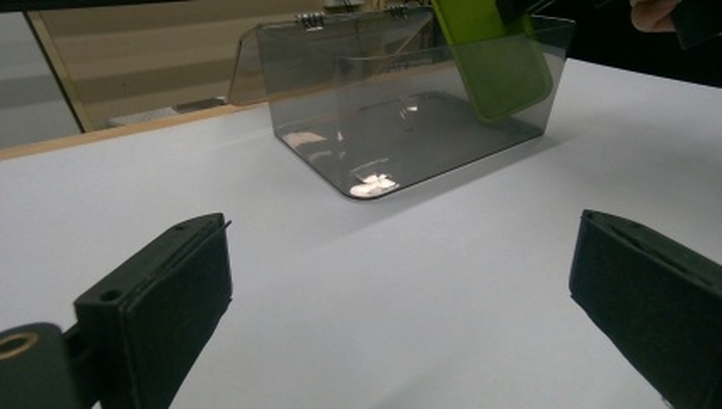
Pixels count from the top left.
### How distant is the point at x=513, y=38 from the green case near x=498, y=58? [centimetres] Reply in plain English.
About 2 cm.

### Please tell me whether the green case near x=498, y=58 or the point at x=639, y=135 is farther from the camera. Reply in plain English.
The point at x=639, y=135 is the farther one.

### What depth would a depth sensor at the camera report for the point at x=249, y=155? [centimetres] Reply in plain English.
33 cm or so.

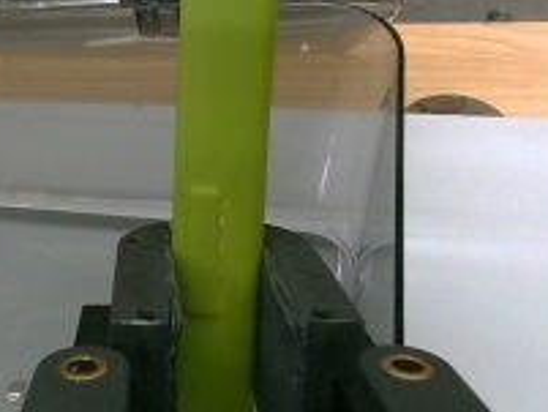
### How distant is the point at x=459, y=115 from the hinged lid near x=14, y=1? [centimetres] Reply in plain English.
About 21 cm.

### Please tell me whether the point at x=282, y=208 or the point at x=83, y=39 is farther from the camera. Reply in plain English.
The point at x=282, y=208 is the farther one.

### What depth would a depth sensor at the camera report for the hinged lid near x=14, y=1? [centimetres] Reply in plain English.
18 cm or so.

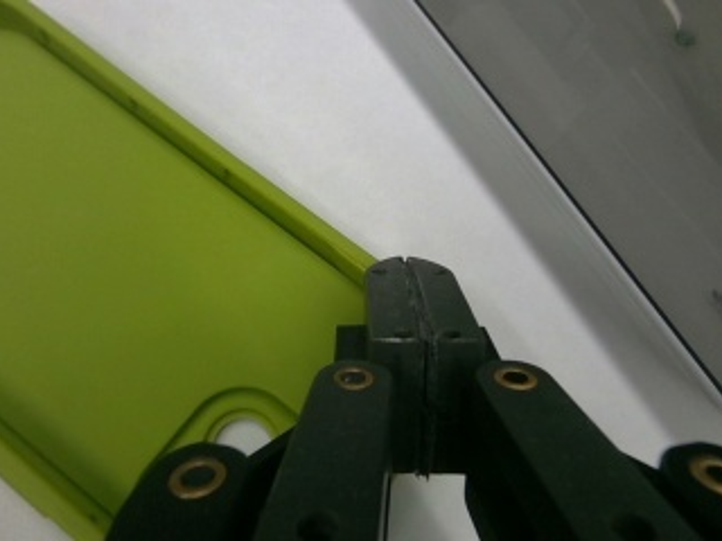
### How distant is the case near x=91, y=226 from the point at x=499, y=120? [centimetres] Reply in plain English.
About 11 cm.

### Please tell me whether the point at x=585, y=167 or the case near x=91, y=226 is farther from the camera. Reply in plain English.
The point at x=585, y=167 is the farther one.

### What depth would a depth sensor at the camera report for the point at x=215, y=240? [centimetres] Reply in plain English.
12 cm or so.

